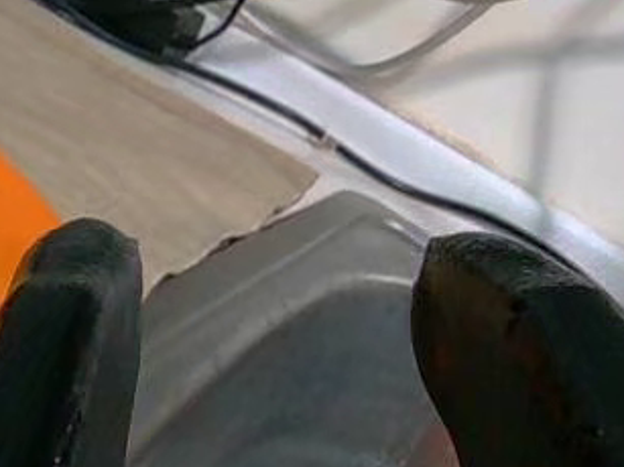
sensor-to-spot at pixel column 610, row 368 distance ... 7 cm.
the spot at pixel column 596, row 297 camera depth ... 8 cm.
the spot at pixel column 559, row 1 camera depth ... 46 cm.
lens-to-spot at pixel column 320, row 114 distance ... 49 cm.
